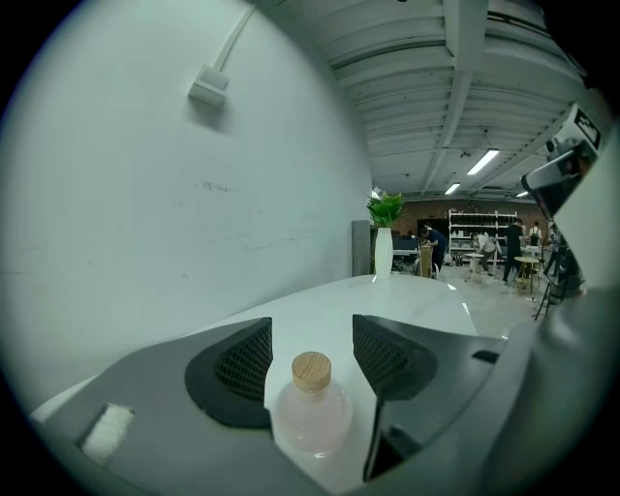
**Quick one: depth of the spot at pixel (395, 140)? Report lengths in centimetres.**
Its depth is about 202.9 centimetres.

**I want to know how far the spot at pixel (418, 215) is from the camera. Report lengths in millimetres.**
Approximately 4272 millimetres.

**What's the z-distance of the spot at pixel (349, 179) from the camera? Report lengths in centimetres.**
I'd estimate 102.5 centimetres.

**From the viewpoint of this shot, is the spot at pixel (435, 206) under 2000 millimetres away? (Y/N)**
N

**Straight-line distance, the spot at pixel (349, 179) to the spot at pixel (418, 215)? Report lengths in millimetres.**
Looks like 4690 millimetres.

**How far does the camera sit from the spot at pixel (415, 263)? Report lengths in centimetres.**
Roughly 339.3 centimetres.

